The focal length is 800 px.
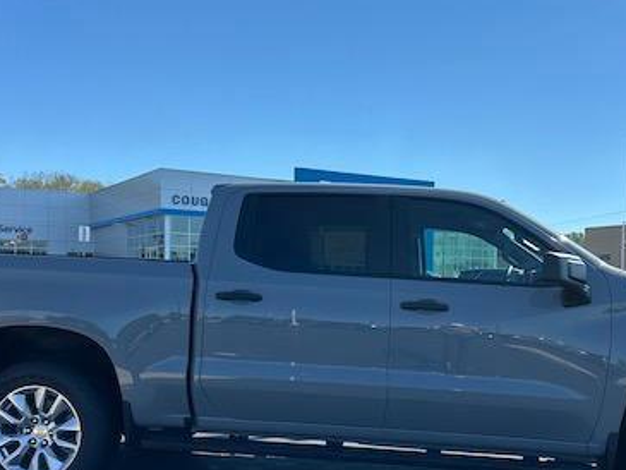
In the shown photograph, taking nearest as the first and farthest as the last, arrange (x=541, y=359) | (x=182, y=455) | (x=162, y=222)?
1. (x=541, y=359)
2. (x=182, y=455)
3. (x=162, y=222)

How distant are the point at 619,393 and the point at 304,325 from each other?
189 cm

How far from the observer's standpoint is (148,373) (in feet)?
16.3

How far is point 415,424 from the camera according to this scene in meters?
4.65

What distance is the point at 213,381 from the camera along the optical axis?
16.0 feet

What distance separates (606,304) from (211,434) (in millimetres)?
2574

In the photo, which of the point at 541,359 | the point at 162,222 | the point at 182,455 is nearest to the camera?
the point at 541,359

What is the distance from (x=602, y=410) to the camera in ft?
14.6

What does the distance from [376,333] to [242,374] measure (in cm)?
86

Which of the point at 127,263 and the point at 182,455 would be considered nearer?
the point at 127,263

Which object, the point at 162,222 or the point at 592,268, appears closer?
the point at 592,268

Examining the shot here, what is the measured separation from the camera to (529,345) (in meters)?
4.54

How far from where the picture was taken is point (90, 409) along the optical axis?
5.04 m

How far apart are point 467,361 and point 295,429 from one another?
1128 mm

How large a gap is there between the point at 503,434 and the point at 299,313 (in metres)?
1.42

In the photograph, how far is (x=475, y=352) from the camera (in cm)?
458

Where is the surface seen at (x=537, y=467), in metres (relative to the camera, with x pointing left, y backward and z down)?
(-1.32, -4.50, 1.36)

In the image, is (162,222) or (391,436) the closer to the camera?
(391,436)

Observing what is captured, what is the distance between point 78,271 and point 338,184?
1741 millimetres

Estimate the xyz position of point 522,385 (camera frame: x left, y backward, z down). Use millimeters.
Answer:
(-1223, -4529, 876)

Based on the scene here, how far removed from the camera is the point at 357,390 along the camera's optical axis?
15.4 feet

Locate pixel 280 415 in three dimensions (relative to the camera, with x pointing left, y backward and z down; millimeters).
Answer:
(198, -4812, 1104)

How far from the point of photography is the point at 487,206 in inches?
191
